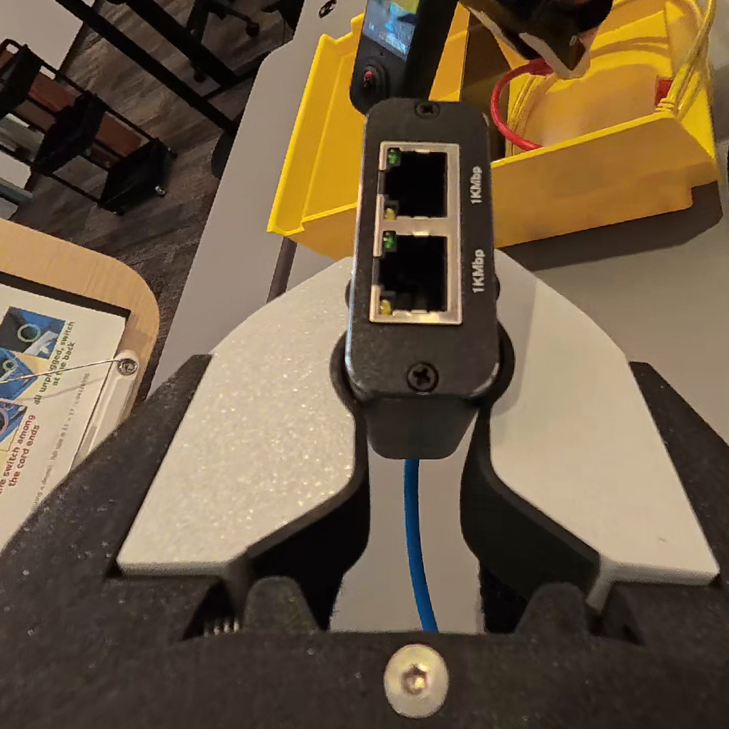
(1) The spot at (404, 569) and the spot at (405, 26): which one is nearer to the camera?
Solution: spot at (405, 26)
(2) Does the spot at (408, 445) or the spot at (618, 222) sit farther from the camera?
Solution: spot at (618, 222)
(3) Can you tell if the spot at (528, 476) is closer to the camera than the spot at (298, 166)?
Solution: Yes.
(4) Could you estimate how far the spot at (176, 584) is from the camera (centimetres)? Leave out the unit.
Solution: 6.7
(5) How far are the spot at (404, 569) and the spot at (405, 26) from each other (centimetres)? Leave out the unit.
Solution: 31.4
